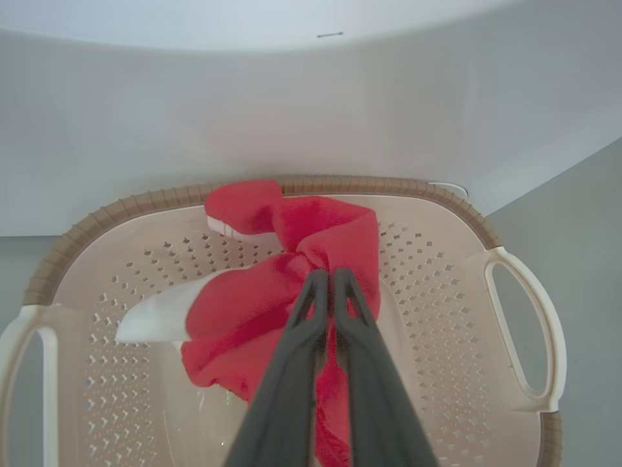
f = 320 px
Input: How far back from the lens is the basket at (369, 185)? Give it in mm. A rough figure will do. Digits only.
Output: 228
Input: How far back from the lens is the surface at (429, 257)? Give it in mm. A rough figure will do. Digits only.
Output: 258
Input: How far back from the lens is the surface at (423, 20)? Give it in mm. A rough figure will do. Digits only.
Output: 116
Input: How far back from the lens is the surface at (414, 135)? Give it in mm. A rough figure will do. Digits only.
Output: 184
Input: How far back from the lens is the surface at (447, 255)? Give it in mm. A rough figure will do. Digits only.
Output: 247
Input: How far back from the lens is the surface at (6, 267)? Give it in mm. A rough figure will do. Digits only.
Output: 302
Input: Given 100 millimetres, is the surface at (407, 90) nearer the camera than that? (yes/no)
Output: no
